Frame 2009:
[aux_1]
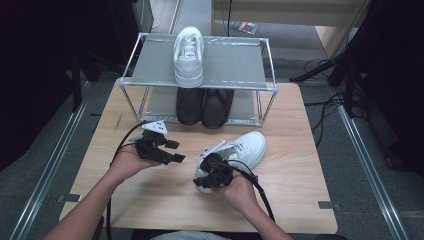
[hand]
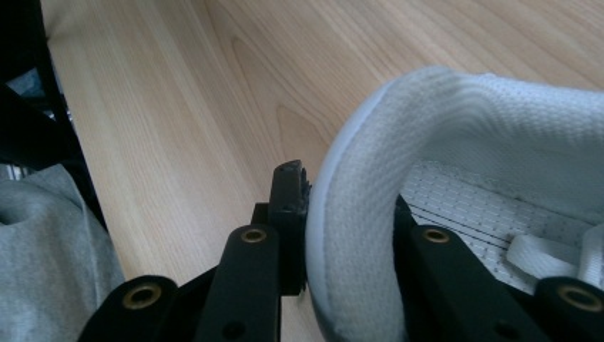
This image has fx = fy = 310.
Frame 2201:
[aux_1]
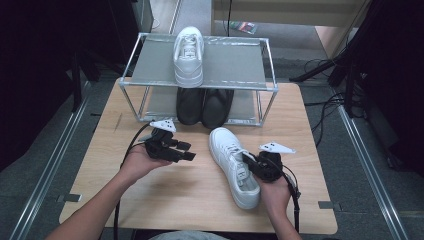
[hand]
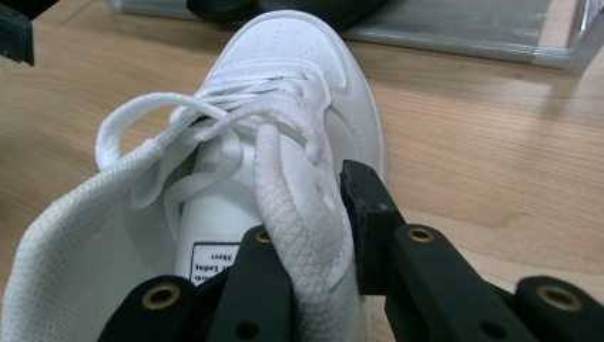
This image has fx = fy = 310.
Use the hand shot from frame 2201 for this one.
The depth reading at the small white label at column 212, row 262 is 0.095 m.
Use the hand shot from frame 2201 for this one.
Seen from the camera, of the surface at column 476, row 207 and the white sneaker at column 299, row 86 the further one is the surface at column 476, row 207.
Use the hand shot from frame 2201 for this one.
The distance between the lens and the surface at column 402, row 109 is 0.200 m.
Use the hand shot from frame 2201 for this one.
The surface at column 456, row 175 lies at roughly 0.167 m from the camera.
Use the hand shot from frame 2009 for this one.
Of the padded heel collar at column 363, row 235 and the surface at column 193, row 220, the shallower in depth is the padded heel collar at column 363, row 235.
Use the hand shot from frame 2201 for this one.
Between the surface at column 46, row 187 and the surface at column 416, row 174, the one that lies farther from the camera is the surface at column 46, row 187.
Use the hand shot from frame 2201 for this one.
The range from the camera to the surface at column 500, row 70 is 0.199 m.
